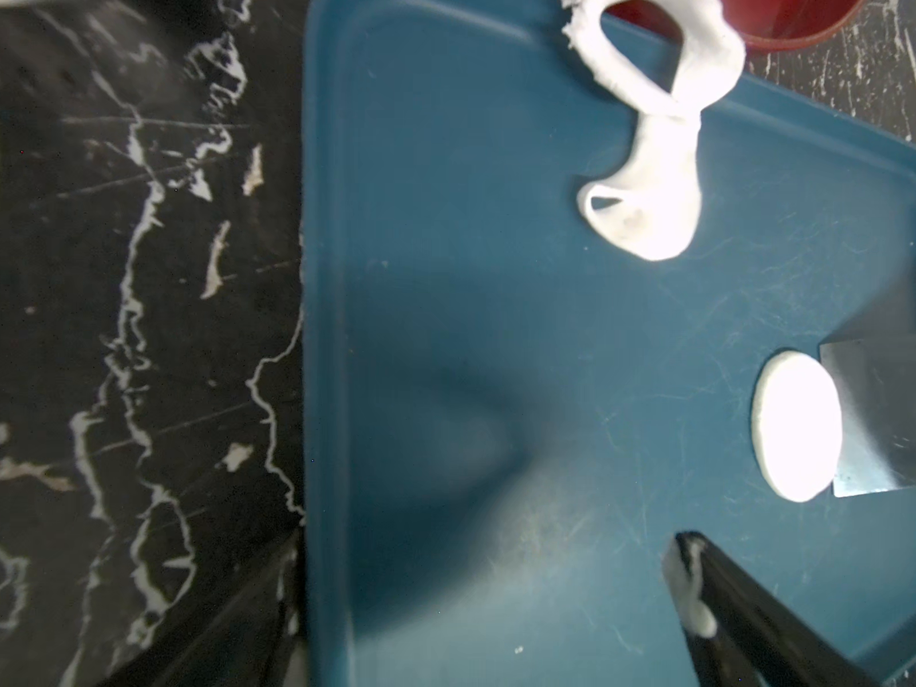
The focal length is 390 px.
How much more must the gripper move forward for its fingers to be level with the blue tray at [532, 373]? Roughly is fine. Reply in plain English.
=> The remaining forward travel before the fingers are even with the blue tray at [532, 373] is 5 centimeters.
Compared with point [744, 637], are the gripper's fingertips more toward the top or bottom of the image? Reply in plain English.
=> The gripper's fingertips are nearer the top of the image than point [744, 637].
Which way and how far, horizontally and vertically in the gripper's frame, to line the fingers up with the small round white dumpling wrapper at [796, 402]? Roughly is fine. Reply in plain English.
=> To line the gripper up with the small round white dumpling wrapper at [796, 402] in its own frame, it should move 14 centimeters right and 2 centimeters down.
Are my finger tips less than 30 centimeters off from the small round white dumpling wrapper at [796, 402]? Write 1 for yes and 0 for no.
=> 1
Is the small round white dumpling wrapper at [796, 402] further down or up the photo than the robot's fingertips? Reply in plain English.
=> In the photo, the small round white dumpling wrapper at [796, 402] appears further up.
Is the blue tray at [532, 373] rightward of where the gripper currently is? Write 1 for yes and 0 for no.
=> 1
